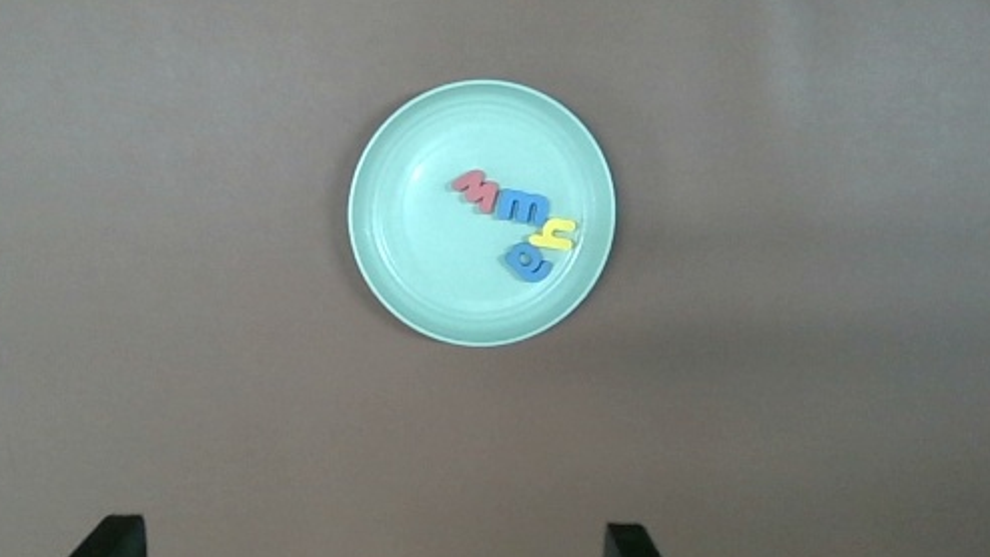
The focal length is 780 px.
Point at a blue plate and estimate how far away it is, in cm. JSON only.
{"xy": [447, 255], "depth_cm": 60.7}
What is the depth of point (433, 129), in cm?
59.2
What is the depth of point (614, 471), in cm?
63.6
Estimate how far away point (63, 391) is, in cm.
62.4
